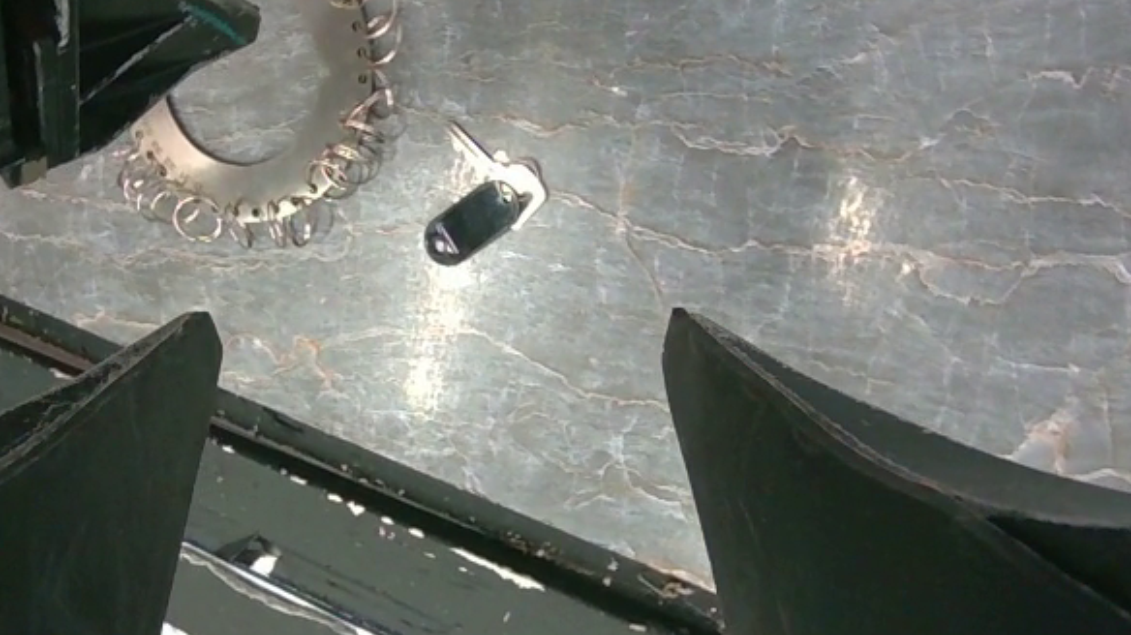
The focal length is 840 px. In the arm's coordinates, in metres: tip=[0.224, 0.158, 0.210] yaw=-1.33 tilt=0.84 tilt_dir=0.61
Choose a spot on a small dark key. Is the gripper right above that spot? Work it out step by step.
Small dark key: at (485, 211)
Where the gripper would land: (632, 219)
Offset right in the image ≈ -0.061 m
Offset up in the image ≈ 0.002 m
Image right, in the arm's axes = (cos(yaw), sin(yaw)) = (cos(-1.33), sin(-1.33)) = (0.238, -0.971)
Image up, in the arm's axes = (-sin(yaw), cos(yaw)) = (0.971, 0.238)
Move = offset right * image right + offset up * image up = -0.061 * (0.238, -0.971) + 0.002 * (0.971, 0.238) = (-0.013, 0.060) m
New position = tip + move = (0.224, 0.158) + (-0.013, 0.060) = (0.211, 0.218) m
Length of the move = sqrt((-0.013)^2 + 0.060^2) = 0.061 m
Lined up (within 0.02 m)? 0.061 >= 0.02, so no
